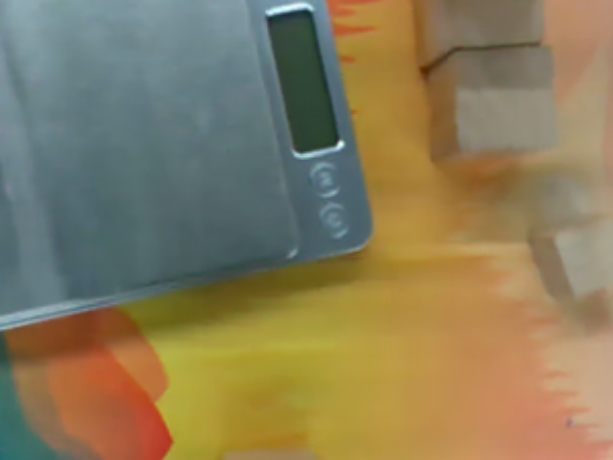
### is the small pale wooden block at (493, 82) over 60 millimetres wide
no

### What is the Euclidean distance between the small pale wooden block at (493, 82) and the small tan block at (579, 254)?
61 millimetres

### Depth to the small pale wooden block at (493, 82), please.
267 millimetres

